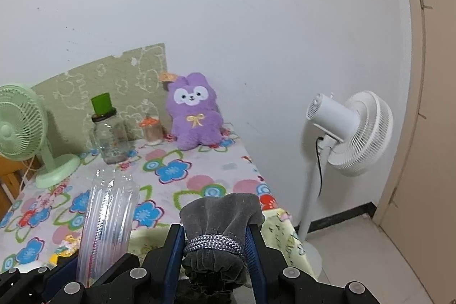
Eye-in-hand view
Prompt: If this photo were printed on clear film and viewed from the back, would the purple plush rabbit be on the left or right of the white floor fan?
Response: right

Prompt: If someone wrongly assumed the white floor fan and the grey velvet drawstring pouch were equally far from the camera, would they overestimate or underestimate how big the grey velvet drawstring pouch is compared with the white floor fan?
Response: overestimate

Prompt: If the purple plush rabbit were packed so it is in the same image column as the white floor fan, would that mean pushing it right?
Response: yes

